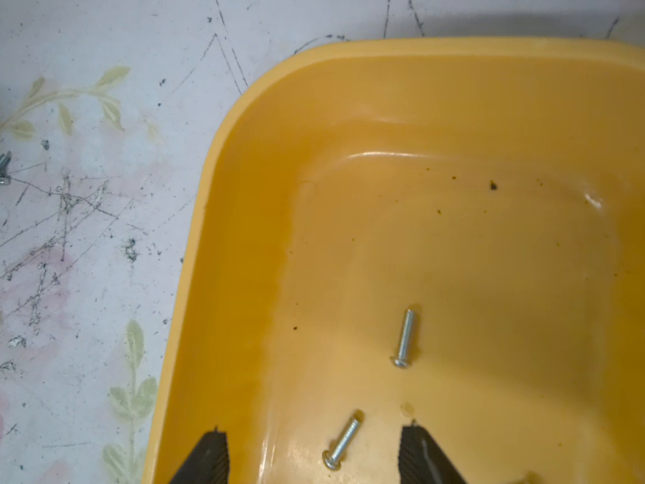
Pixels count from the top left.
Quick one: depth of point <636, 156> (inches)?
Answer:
Roughly 5.0 inches from the viewpoint.
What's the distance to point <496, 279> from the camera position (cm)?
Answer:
Maybe 16.5 centimetres.
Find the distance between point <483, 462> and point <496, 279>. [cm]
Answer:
Straight line: 7.0 centimetres.
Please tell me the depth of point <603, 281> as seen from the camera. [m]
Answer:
It's 0.153 metres away.
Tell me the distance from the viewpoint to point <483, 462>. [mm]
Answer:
160 millimetres or so.
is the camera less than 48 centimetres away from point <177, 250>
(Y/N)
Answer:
Y
